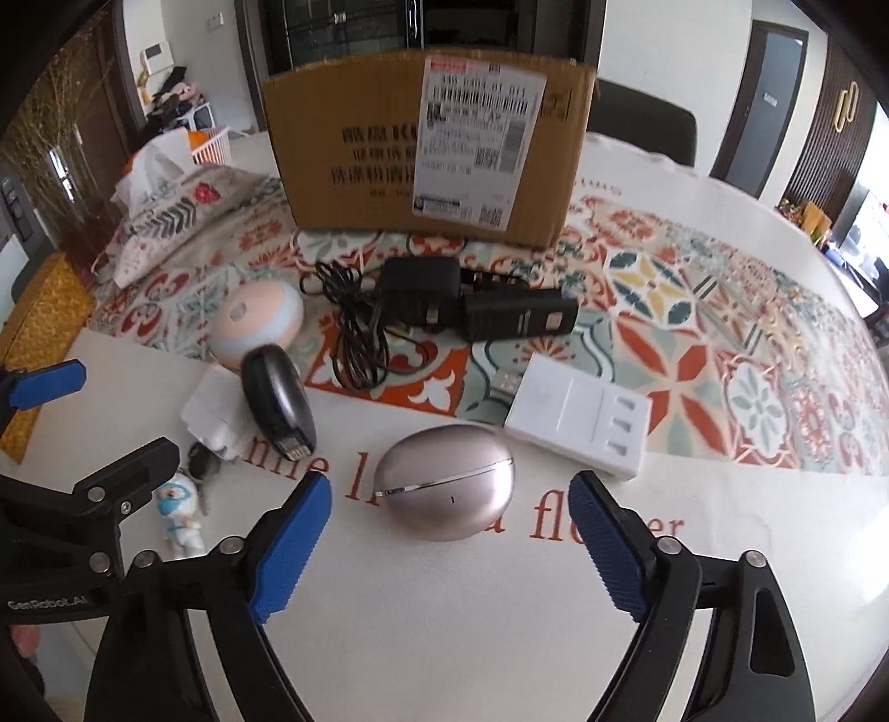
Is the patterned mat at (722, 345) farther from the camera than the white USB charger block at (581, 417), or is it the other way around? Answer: patterned mat
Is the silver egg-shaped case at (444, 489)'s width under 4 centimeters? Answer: No
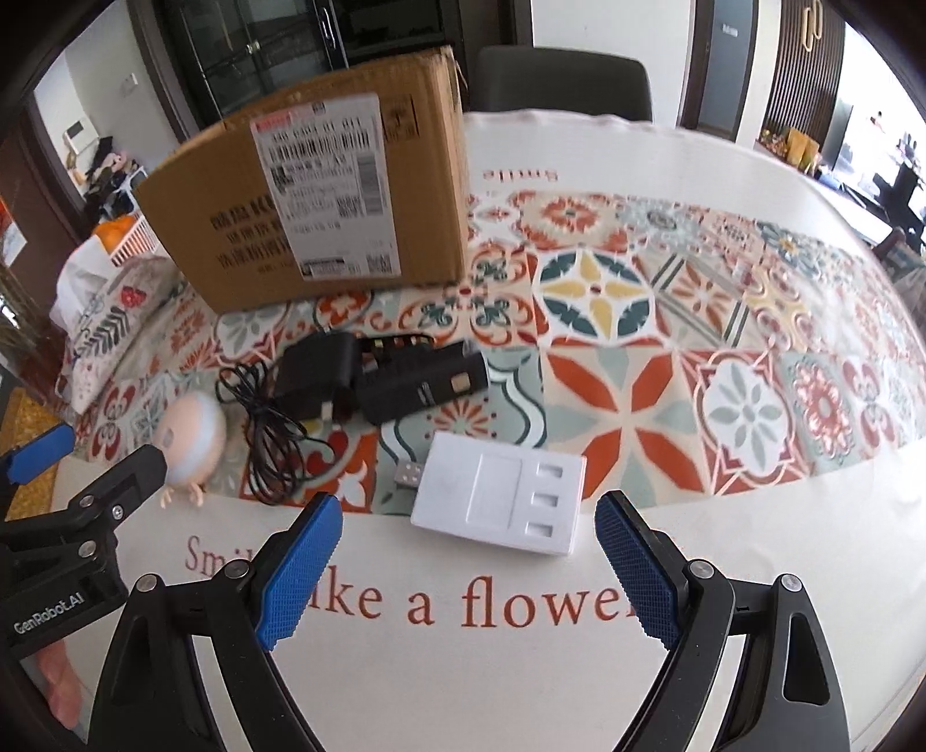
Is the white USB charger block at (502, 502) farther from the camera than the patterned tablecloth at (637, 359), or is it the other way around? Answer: patterned tablecloth
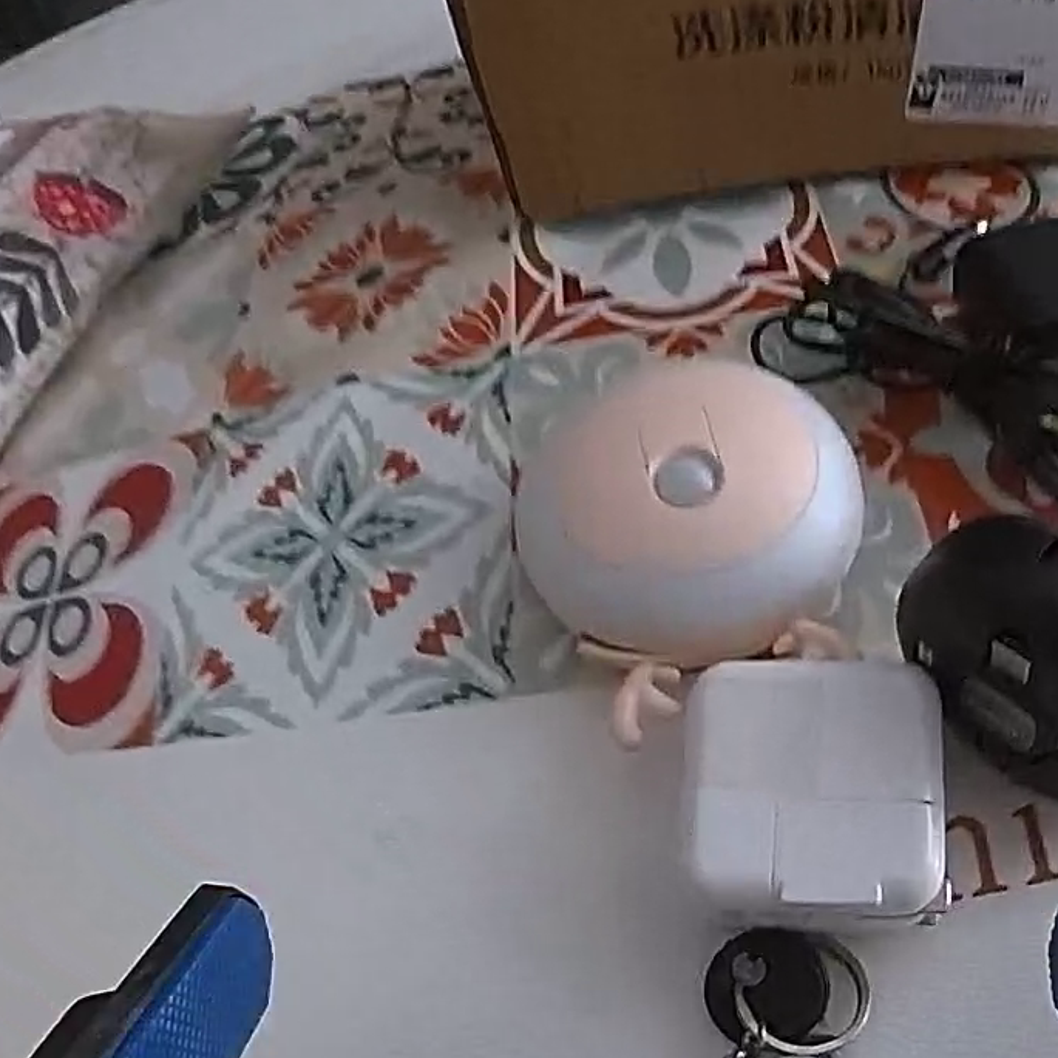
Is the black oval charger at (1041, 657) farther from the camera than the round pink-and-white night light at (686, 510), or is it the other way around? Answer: round pink-and-white night light
